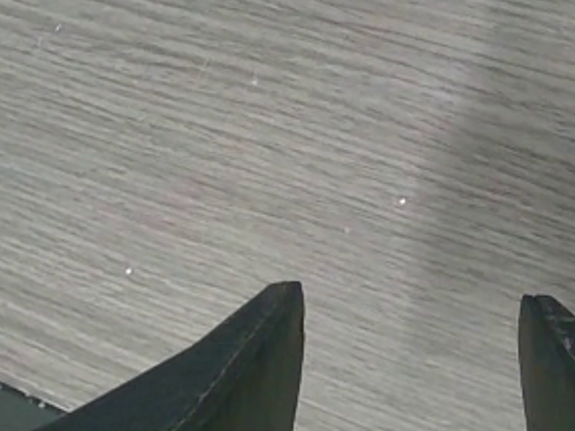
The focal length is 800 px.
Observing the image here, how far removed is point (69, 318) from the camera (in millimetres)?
271

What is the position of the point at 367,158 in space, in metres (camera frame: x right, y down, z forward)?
(0.022, -0.015, 0.213)

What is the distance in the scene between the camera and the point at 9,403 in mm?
292

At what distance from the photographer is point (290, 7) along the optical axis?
0.214 m

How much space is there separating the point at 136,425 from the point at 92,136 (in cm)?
17.7

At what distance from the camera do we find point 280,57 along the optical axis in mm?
218

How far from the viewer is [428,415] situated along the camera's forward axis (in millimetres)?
221

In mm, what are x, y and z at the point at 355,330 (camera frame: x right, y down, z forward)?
(20, 33, 226)

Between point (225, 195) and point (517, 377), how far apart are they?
97 millimetres

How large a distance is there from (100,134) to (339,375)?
0.101 meters

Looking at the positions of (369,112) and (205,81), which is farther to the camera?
(205,81)

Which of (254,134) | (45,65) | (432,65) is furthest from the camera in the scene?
(45,65)

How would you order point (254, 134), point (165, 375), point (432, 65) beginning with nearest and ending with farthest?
1. point (165, 375)
2. point (432, 65)
3. point (254, 134)

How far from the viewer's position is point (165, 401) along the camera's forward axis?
0.308ft

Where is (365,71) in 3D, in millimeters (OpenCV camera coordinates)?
(21, -38, 208)

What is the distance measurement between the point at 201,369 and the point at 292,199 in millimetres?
124

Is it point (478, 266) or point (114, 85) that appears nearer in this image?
point (478, 266)

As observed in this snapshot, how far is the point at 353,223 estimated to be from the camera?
0.718 ft

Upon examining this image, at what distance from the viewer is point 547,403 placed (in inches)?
4.35

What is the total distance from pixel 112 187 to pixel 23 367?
3.05 inches

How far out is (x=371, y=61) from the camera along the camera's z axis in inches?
8.13

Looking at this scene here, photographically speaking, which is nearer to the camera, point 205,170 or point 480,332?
point 480,332

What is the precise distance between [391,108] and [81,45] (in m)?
0.098
